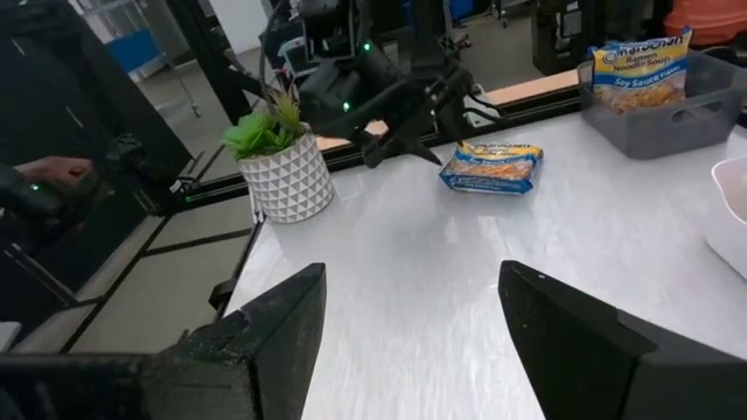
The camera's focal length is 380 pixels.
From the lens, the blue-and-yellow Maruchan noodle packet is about 0.53 m away.
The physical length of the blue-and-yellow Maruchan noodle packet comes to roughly 0.13 m.
